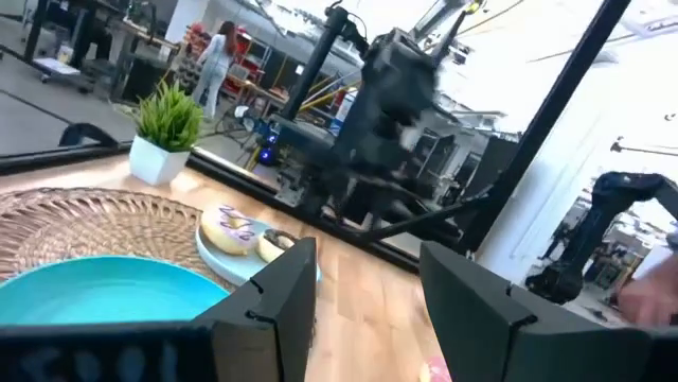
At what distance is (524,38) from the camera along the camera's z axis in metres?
4.07

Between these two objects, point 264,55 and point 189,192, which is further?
point 264,55

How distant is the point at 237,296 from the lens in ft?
0.22

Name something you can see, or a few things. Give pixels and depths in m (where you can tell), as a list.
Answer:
- lilac-white donut (234, 227): 0.525 m
- brown donut (278, 244)

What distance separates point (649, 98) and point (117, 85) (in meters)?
5.93

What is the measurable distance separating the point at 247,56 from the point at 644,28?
172.69 inches

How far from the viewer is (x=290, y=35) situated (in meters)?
4.11

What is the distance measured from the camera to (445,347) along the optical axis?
0.293 feet

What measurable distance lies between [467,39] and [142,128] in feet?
14.62

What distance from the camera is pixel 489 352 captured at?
2.71 inches

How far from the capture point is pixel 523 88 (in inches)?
161.69

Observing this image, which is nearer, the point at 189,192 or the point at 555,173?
the point at 189,192

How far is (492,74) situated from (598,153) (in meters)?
1.48

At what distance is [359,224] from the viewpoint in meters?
0.86

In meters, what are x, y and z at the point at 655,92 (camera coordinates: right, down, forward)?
(3.219, -1.049, 3.491)

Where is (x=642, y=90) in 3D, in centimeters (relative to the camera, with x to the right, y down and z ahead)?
(314.6, -109.1, 355.4)

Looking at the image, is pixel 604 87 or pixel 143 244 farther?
pixel 604 87

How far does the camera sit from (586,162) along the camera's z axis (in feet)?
12.06
